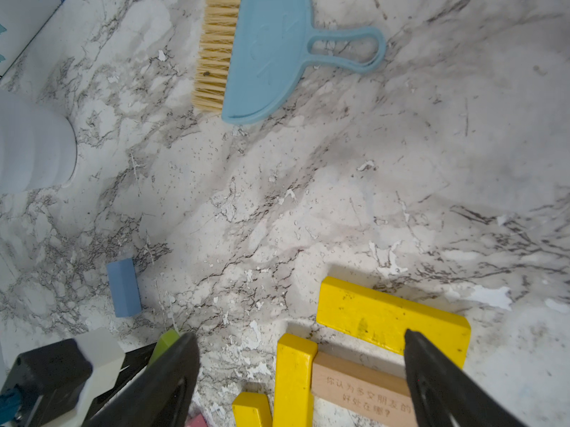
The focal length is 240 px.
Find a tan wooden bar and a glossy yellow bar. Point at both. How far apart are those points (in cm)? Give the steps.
Tan wooden bar: pixel (358, 391), depth ≈ 16.7 cm
Glossy yellow bar: pixel (391, 321), depth ≈ 15.4 cm
Difference in the image plane ≈ 5.5 cm
Depth difference = 16.7 - 15.4 = 1.3 cm
Total distance = √(difference in the image plane² + depth difference²) = √(5.5² + 1.3²) = 5.7 cm
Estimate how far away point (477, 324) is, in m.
0.146
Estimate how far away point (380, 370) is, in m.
0.174
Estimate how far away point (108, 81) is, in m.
0.282
